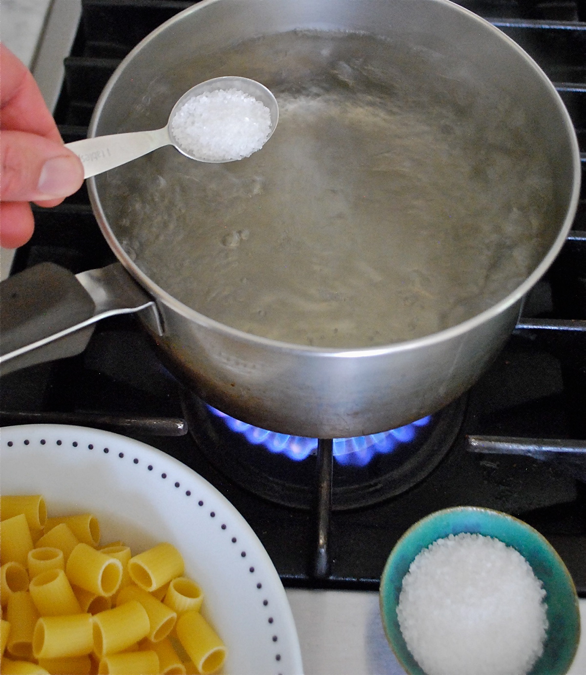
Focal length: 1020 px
### Looking at this photo, what's the depth of the surface at (41, 148)?
A: 93.4 centimetres
B: 202.3 centimetres
C: 19.9 centimetres
D: 43.1 centimetres
D

### What is the depth value of the stove burner @ (352, 456)?
A: 75.2 centimetres
B: 51.7 centimetres
C: 35.5 centimetres
B

### Which lies at the greater depth: the surface at (52, 399) or the surface at (63, 26)?
A: the surface at (52, 399)
B: the surface at (63, 26)
B

